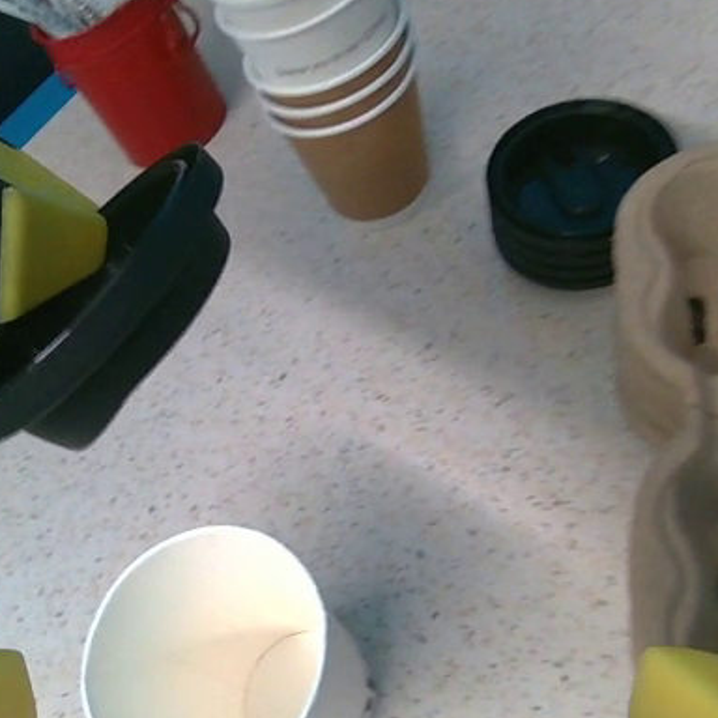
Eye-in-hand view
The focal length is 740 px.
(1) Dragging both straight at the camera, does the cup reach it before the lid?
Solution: no
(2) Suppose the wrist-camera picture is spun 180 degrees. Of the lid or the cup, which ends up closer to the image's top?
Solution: the cup
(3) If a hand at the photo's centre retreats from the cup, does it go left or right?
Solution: right
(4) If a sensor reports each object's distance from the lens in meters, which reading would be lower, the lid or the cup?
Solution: the lid
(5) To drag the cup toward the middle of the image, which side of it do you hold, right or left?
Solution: right
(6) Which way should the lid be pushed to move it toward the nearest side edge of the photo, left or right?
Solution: left
